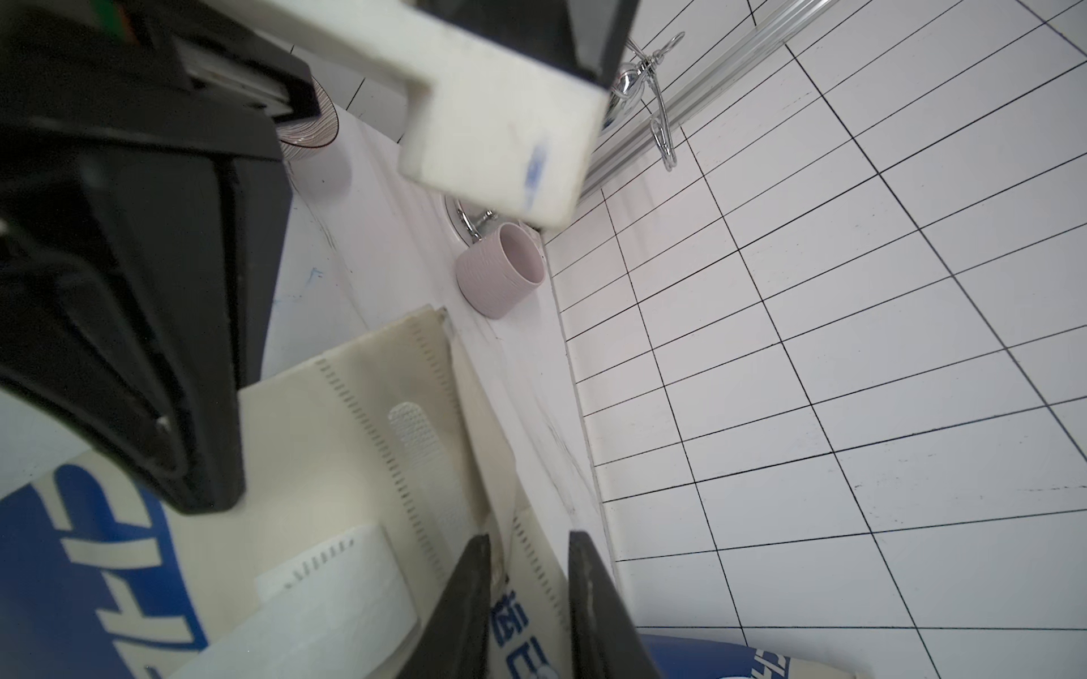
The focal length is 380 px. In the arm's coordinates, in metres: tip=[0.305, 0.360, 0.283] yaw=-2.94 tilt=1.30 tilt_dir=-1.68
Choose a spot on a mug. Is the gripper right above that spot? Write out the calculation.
Mug: at (500, 267)
Going straight down, the gripper lands at: (530, 555)
Error right in the image ~ 0.129 m, after correcting for the viewing angle (in raw pixels, the point is left of the landing spot)
Error up in the image ~ 0.354 m
Image right, in the arm's axes = (cos(yaw), sin(yaw)) = (cos(-2.94), sin(-2.94)) = (-0.980, -0.200)
Image up, in the arm's axes = (-sin(yaw), cos(yaw)) = (0.200, -0.980)
Move = error right * image right + error up * image up = 0.129 * (-0.980, -0.200) + 0.354 * (0.200, -0.980) = (-0.056, -0.373) m
Goal = tip + move = (0.305, 0.360) + (-0.056, -0.373) = (0.249, -0.013) m
Distance to move = sqrt((-0.056)**2 + (-0.373)**2) = 0.377 m
Lined up (within 0.02 m)? 0.377 >= 0.02, so no
